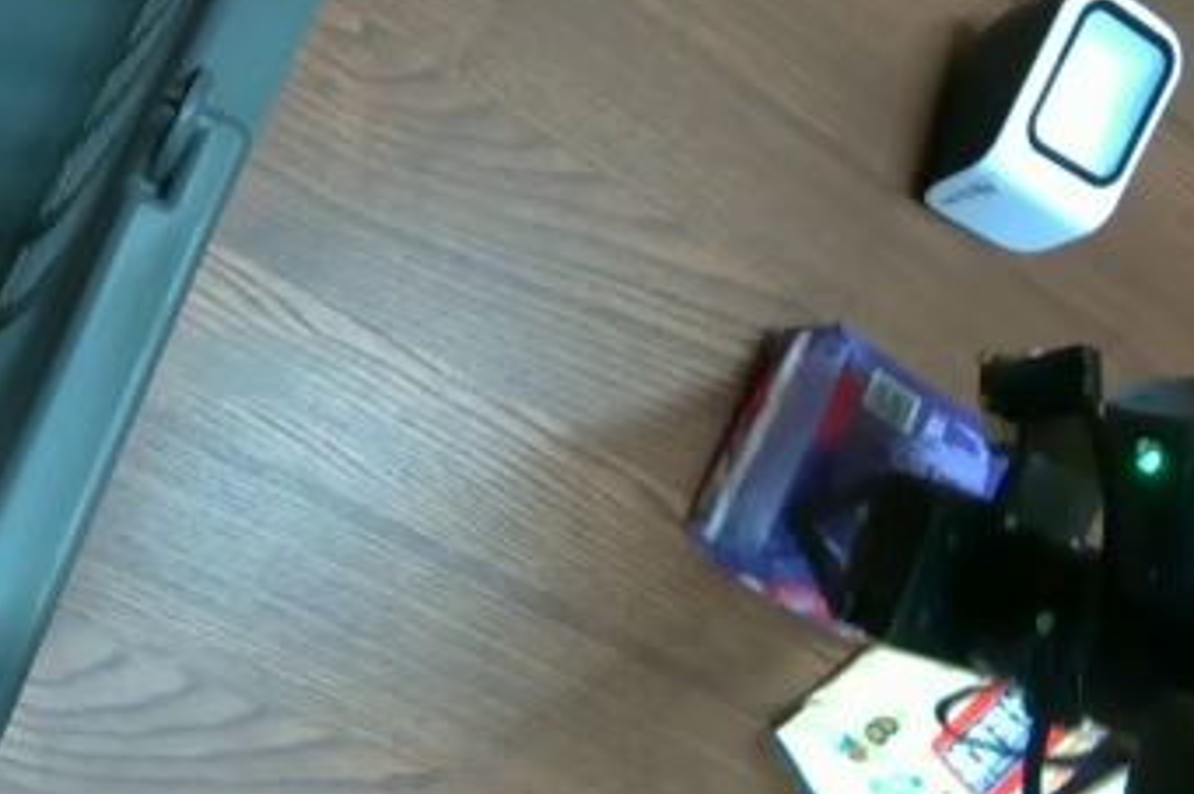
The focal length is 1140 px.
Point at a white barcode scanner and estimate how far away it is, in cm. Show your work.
Location: (1069, 75)
Endpoints: (954, 64), (1138, 157)
Size in pixels = √((1138 - 954)² + (157 - 64)²) = 206 px
Physical size ≈ 11.0 cm
Distance = focal length · physical size / size in pixels = 1140 · 11.0 / 206 = 60.9 cm
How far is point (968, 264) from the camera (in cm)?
64.4
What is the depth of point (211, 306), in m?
0.466
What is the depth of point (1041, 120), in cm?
57.6
